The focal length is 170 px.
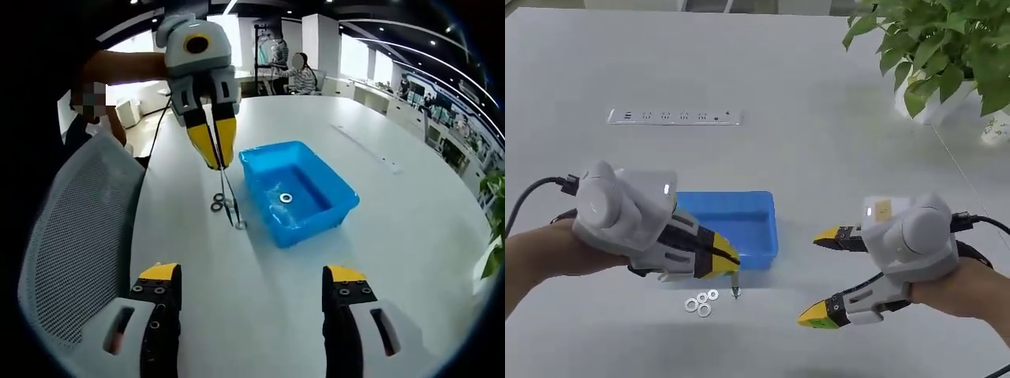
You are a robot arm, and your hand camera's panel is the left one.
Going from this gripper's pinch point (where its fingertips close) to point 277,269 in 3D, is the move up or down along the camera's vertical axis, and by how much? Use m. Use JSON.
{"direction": "down", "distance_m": 0.030}

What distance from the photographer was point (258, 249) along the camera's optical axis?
0.20 m

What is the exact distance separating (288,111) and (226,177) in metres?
0.45

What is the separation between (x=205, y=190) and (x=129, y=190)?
18.2 centimetres

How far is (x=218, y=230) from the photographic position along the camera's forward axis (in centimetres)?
22.5

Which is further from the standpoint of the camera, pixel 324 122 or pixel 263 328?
pixel 324 122

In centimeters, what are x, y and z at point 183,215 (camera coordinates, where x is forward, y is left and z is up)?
(24.6, 11.1, -3.6)

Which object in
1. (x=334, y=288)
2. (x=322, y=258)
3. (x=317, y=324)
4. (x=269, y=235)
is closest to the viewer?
(x=334, y=288)

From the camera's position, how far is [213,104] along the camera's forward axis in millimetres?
156

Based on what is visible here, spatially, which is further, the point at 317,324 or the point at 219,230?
the point at 219,230

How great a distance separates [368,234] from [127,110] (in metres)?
4.42

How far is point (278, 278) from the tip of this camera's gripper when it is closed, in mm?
67

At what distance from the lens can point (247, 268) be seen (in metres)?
0.18

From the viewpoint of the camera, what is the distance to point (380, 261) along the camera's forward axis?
0.557 ft

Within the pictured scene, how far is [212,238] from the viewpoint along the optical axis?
8.53 inches

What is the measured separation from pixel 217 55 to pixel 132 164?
0.31 metres

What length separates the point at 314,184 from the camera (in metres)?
0.27

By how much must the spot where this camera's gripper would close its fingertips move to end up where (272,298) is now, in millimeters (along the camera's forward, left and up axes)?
(31, -16, -56)

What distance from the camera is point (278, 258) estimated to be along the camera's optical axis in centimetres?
19.3

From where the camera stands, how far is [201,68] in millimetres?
147

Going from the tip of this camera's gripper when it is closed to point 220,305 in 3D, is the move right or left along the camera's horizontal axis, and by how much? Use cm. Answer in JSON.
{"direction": "left", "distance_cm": 4.1}

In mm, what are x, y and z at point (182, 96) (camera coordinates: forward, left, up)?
(149, 78, 105)

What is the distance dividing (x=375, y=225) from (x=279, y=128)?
14.53 inches

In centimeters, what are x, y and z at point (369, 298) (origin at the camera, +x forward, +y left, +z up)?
(7.7, -8.1, -7.4)

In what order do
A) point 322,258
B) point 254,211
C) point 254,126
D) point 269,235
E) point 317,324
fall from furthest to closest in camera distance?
1. point 254,126
2. point 254,211
3. point 269,235
4. point 322,258
5. point 317,324

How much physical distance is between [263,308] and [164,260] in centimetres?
14.2

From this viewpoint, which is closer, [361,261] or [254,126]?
[361,261]
